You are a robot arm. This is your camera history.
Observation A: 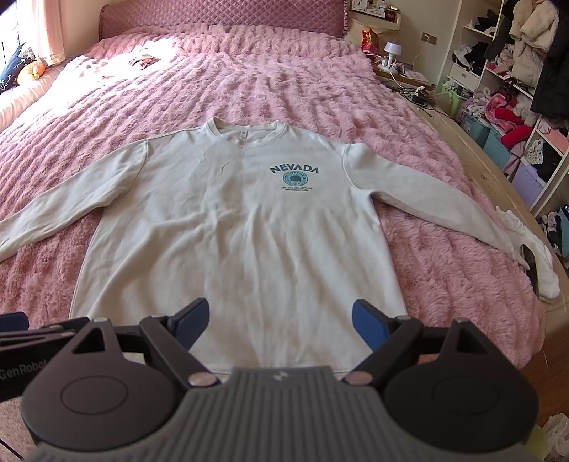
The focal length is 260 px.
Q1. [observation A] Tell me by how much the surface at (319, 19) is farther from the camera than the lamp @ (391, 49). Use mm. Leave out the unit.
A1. 260

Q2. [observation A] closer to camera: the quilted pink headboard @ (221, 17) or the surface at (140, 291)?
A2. surface at (140, 291)

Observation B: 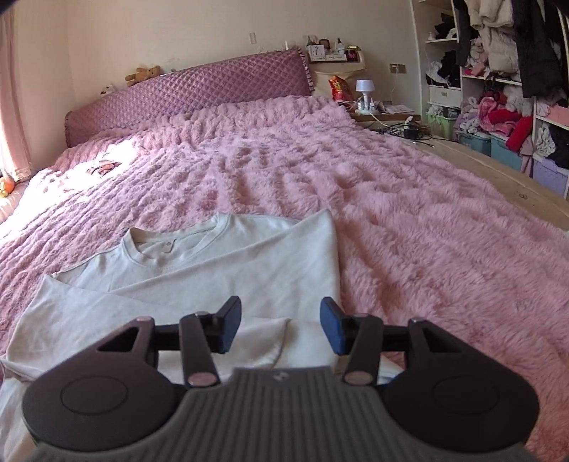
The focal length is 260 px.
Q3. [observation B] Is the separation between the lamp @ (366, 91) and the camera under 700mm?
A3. no

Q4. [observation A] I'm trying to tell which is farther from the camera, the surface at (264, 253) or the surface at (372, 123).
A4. surface at (372, 123)

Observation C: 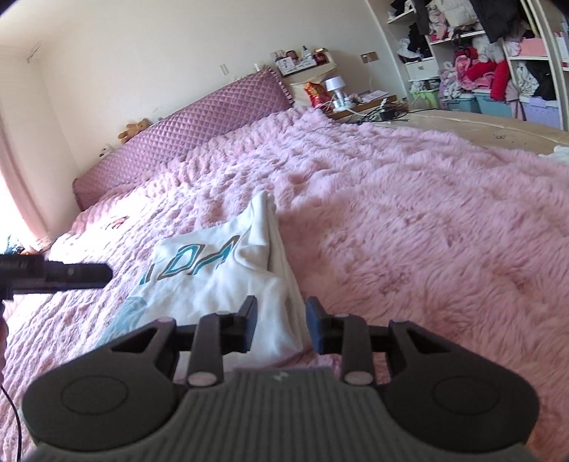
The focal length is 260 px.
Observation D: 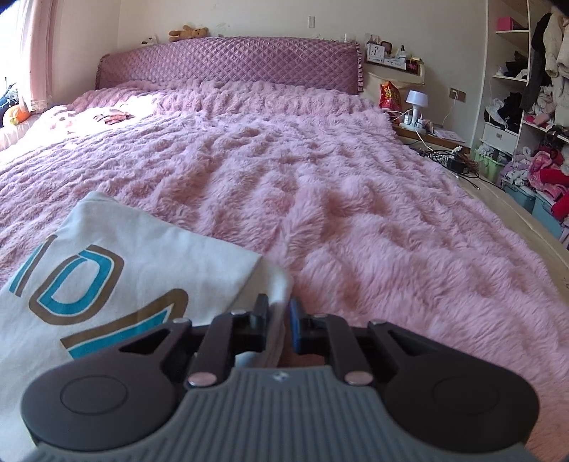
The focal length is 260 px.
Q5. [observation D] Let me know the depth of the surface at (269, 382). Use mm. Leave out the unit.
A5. 58

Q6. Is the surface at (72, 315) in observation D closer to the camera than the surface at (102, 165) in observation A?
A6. yes

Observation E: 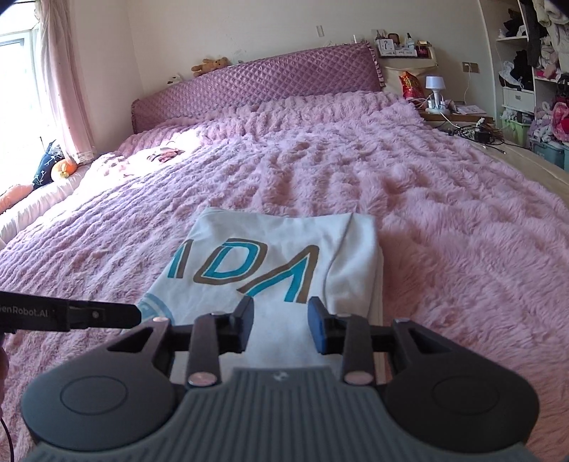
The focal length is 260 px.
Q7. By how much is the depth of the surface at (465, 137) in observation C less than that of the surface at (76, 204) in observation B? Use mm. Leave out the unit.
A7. 199

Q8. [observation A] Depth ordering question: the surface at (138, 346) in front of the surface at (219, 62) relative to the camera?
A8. yes

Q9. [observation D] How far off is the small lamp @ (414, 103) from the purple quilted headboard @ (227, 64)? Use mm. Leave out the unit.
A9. 1196

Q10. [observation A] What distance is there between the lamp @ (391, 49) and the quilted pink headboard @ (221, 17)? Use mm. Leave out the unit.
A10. 1248

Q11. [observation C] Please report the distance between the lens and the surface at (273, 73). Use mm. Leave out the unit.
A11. 1745

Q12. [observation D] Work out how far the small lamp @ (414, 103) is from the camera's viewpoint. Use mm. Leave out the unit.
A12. 1014

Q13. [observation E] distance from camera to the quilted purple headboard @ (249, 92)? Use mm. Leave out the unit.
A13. 1700

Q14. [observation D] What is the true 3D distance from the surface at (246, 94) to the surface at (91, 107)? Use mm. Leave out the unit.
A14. 985

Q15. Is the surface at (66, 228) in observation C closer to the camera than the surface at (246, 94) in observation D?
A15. no

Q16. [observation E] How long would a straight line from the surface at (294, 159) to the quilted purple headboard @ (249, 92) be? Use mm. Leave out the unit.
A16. 1323

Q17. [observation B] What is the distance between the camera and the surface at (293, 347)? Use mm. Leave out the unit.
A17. 213

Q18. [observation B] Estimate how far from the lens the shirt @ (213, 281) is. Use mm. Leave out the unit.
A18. 304

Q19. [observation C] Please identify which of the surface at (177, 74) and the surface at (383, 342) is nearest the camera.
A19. surface at (383, 342)

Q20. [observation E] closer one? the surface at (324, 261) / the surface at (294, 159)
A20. surface at (324, 261)

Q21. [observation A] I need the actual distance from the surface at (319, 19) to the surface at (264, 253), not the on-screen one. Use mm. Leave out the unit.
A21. 2034

